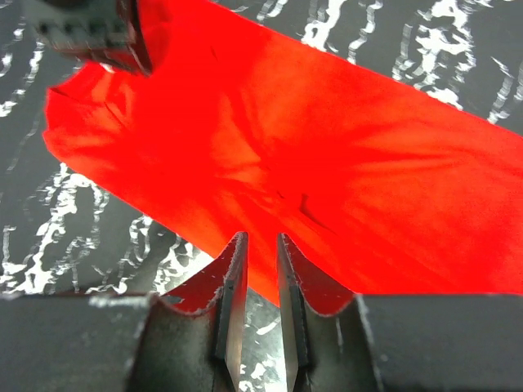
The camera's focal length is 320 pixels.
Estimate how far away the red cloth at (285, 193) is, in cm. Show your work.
Actual size: about 21.7 cm
Endpoints: (249, 278), (342, 60)
Apparent size = sqrt((342 - 249)^2 + (278 - 60)^2) = 237 px
Distance from the camera = focal length * actual size / apparent size = 320 * 21.7 / 237 = 29.3 cm
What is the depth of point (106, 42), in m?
0.237
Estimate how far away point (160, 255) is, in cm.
31.6
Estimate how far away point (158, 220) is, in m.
0.306
